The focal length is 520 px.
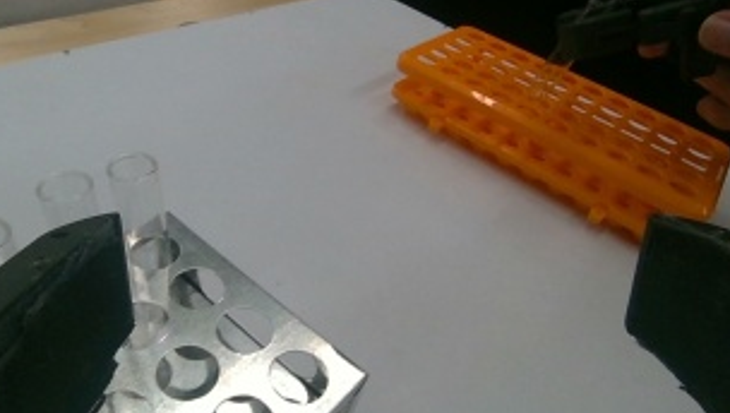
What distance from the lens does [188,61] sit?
0.435 m

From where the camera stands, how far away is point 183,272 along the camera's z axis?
17.8 cm

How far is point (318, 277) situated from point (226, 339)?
0.123 meters

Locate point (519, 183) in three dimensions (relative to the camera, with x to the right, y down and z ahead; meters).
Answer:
(0.116, -0.017, 0.405)

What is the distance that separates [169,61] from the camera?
428 mm

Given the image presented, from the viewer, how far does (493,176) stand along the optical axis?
40.4 cm

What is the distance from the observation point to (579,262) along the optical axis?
13.80 inches

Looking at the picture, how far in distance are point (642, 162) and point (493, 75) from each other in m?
0.128

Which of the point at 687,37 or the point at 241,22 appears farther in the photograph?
the point at 241,22

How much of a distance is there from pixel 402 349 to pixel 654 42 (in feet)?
0.791

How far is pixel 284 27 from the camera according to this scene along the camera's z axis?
531mm

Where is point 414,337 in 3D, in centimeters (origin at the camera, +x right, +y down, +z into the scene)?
(2.5, 6.8, 27.2)

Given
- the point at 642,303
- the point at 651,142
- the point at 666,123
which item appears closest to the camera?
the point at 642,303

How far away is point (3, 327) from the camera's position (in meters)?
0.057

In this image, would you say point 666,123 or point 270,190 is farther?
point 666,123

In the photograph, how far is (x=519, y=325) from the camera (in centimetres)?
29.6

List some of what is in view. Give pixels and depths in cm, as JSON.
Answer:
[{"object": "metal tube rack", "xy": [224, 392], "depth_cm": 14.7}]

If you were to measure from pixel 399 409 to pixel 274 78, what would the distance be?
0.306m
